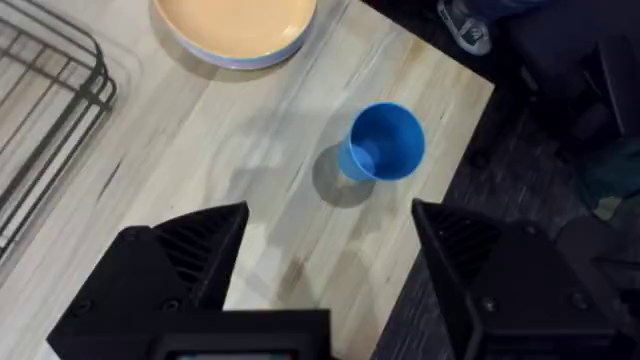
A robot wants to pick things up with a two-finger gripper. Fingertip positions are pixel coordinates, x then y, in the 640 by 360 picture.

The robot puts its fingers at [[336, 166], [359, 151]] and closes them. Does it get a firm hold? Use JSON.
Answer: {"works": true}

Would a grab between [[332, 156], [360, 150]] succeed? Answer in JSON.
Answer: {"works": true}

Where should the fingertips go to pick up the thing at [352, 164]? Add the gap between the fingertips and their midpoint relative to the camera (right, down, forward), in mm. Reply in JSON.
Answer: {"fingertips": [[337, 171], [365, 154]], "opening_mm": 35, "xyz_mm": [27, -12, 365]}

